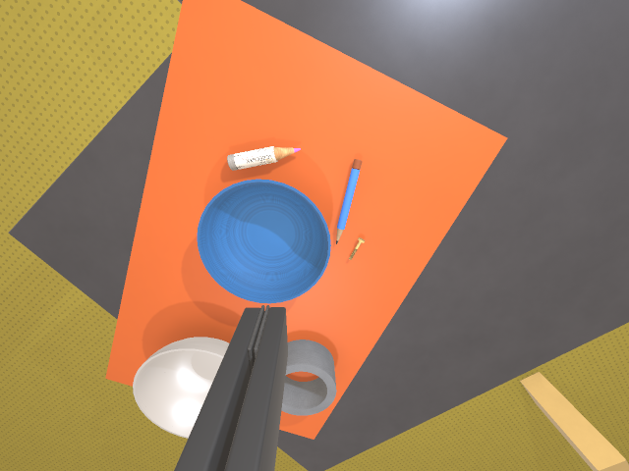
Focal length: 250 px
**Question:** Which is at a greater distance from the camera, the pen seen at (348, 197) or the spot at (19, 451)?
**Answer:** spot at (19, 451)

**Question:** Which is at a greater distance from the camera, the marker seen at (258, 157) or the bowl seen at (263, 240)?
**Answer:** bowl

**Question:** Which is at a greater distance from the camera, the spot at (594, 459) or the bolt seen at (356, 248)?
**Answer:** spot at (594, 459)

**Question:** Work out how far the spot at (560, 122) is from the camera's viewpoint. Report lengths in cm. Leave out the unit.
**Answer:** 29.4

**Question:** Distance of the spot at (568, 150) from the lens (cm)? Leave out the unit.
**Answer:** 30.4

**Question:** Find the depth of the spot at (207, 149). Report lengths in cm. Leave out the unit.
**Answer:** 30.4

